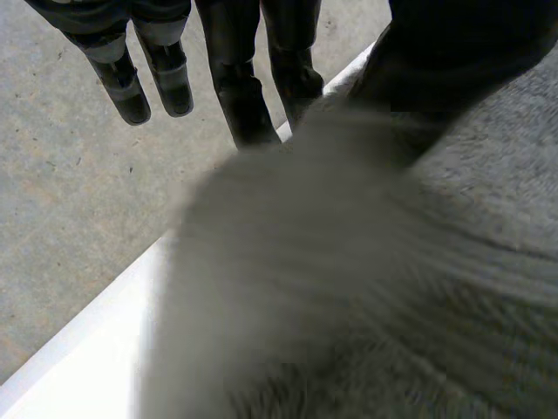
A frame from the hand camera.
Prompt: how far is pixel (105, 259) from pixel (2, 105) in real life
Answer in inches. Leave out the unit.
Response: 9.0

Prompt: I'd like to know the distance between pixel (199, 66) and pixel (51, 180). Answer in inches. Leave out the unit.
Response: 10.2

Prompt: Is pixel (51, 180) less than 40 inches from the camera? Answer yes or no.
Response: yes

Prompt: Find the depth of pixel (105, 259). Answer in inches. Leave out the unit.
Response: 19.1

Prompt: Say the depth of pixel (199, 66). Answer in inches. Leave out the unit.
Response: 20.1

